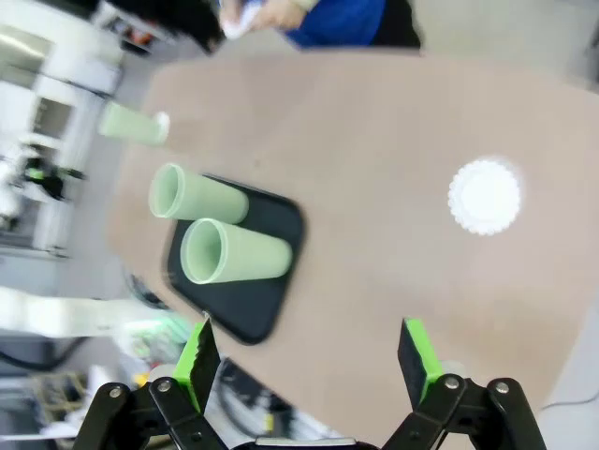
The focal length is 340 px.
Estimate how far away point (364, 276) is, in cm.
47.9
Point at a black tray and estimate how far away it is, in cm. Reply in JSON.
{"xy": [244, 307], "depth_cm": 59.0}
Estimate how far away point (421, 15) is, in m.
1.39
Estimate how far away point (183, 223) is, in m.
0.71
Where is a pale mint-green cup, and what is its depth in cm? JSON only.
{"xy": [265, 252], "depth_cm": 49.1}
